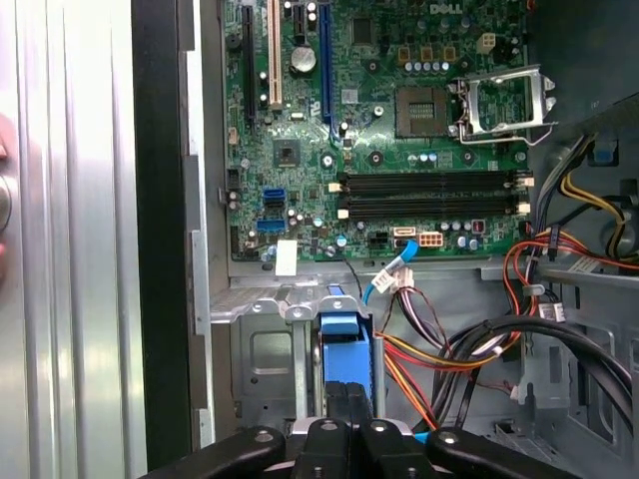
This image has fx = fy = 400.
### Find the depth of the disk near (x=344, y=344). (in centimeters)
The camera is 17.8 cm from the disk near (x=344, y=344).

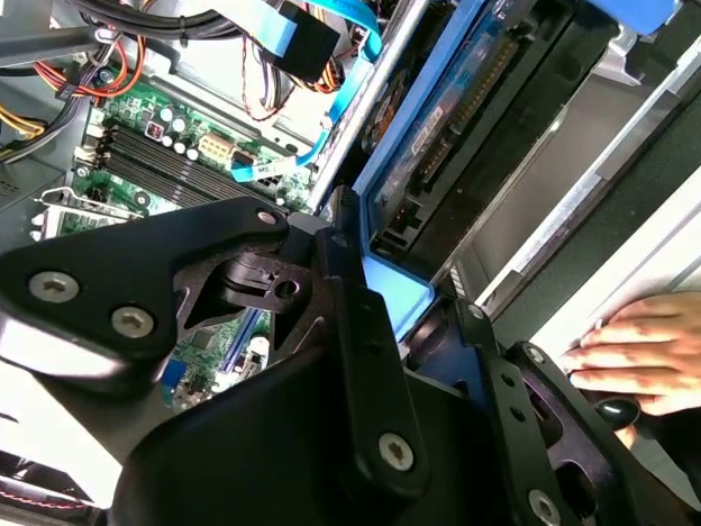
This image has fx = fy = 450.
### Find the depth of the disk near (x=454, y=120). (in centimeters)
The camera is 12.8 cm from the disk near (x=454, y=120).

